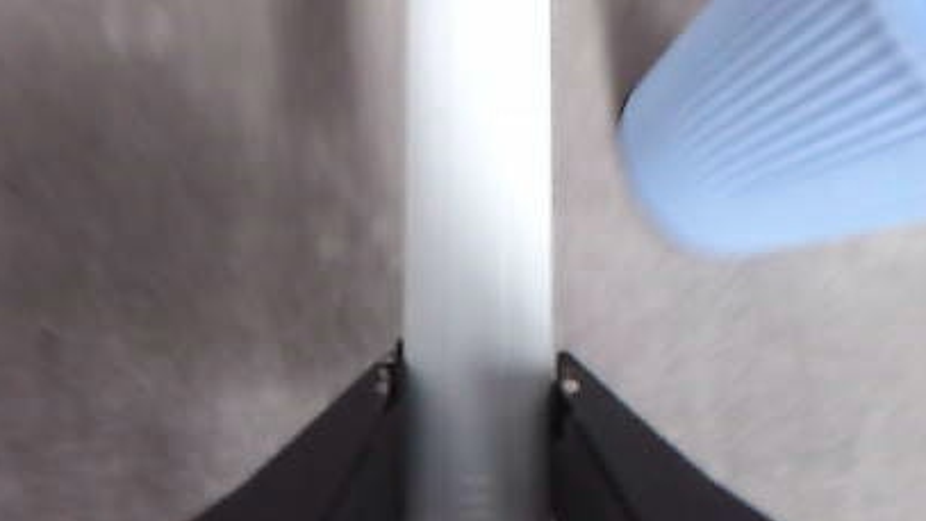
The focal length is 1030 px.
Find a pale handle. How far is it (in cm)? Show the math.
Location: (478, 89)
Endpoints: (406, 179), (551, 179)
Size in pixels = 551 - 406 = 145 px
Physical size: about 1.7 cm
Depth = focal length * physical size / size in pixels = 1030 * 1.7 / 145 = 12.1 cm
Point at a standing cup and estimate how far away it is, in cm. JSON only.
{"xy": [918, 58], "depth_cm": 17.2}
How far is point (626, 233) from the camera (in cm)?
26.7
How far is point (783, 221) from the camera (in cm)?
23.5
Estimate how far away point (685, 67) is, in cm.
23.8
